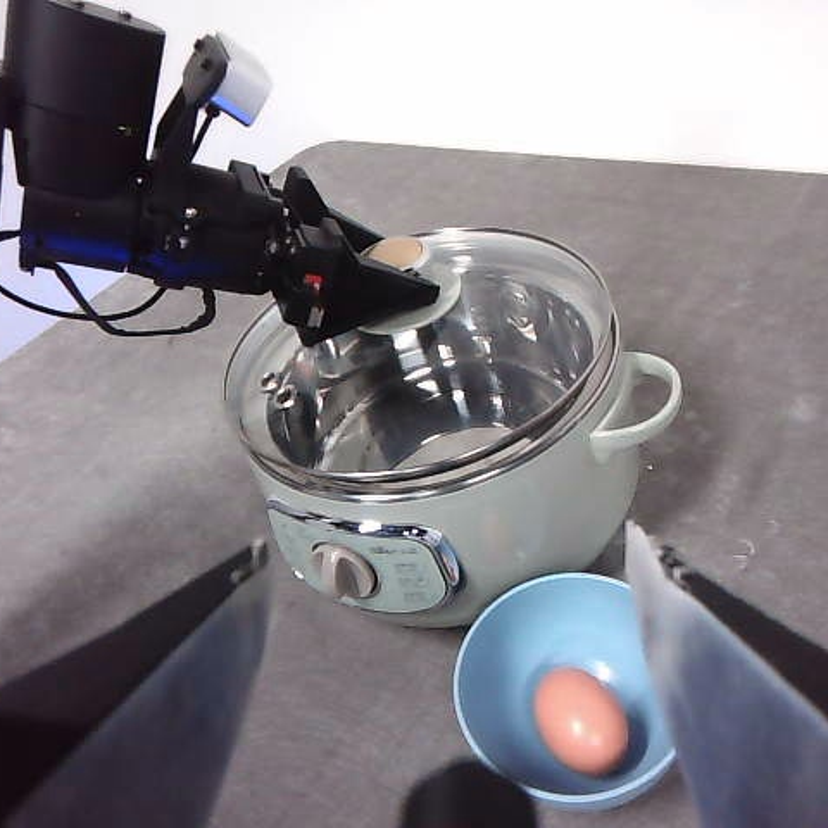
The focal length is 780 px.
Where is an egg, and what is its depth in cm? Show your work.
Location: (580, 718)
Edges: (540, 681), (619, 760)
Size in the image = sqrt((619 - 540)**2 + (760 - 681)**2) = 112 px
Actual size ~ 5.3 cm
Depth = focal length * actual size / size in the image = 780 * 5.3 / 112 = 36.9 cm
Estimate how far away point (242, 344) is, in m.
0.49
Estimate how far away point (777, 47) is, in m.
0.72
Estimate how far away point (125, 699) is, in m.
0.08
